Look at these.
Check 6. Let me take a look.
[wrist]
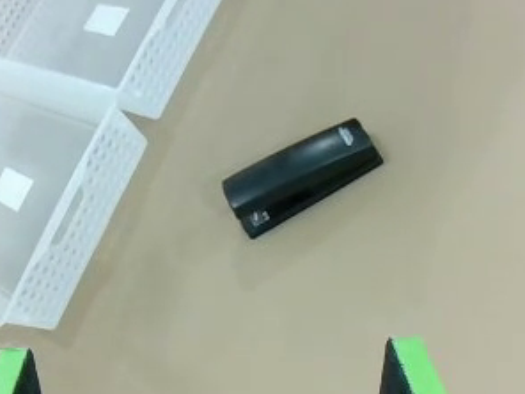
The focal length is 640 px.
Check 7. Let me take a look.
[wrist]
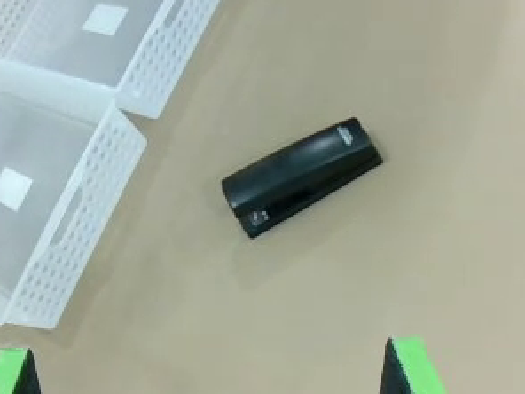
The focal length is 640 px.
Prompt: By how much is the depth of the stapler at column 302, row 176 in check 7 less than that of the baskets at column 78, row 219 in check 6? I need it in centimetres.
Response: 7.4 cm

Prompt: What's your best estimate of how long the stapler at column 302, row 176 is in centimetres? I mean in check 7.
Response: ~11.3 cm

